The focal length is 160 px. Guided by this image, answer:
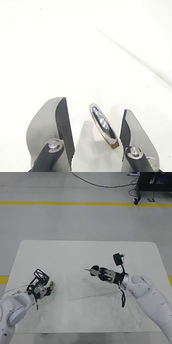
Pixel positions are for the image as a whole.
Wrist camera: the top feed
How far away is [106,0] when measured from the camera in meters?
0.235

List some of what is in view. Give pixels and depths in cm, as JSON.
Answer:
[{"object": "lock", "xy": [105, 126], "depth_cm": 10.7}]

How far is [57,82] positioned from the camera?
0.660 feet

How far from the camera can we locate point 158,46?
194 mm

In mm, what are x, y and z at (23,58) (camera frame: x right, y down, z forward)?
(-83, -36, 224)

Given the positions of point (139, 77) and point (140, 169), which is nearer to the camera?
point (140, 169)

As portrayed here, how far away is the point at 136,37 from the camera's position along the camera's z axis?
204 millimetres

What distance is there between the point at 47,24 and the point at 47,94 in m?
0.103

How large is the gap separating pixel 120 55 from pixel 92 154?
0.402 feet

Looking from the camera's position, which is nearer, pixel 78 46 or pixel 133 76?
pixel 133 76

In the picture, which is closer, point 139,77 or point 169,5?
point 139,77

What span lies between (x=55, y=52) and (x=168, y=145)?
0.177 meters

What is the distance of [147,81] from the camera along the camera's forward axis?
181 mm

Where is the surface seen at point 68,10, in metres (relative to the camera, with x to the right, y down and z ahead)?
(-0.024, -0.103, 0.240)

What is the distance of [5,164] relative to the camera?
17.3cm

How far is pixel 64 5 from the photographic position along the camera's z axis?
0.805 feet

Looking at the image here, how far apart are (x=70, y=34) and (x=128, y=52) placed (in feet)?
0.266

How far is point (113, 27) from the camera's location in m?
0.216
